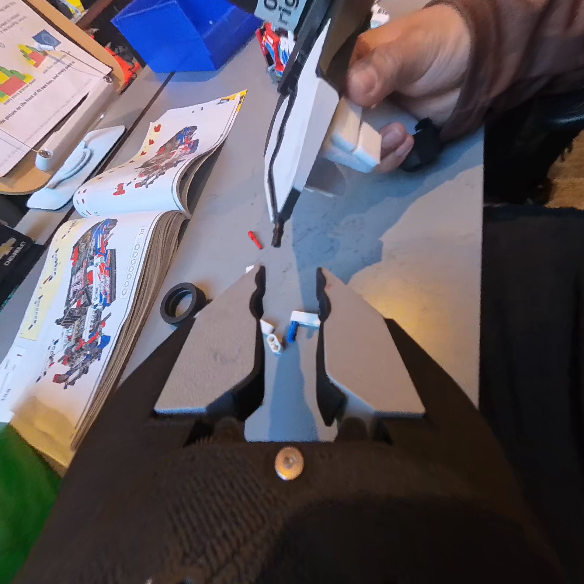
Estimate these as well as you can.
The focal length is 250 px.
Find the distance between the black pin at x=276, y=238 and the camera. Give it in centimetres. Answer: 13.5 centimetres.
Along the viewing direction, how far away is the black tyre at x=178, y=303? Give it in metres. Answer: 0.249 metres.
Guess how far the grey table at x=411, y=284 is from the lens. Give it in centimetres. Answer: 17.9 centimetres.
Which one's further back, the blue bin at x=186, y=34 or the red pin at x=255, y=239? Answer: The blue bin.
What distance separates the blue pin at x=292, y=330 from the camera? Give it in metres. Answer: 0.188 metres.
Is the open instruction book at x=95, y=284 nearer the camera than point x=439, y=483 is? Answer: No.
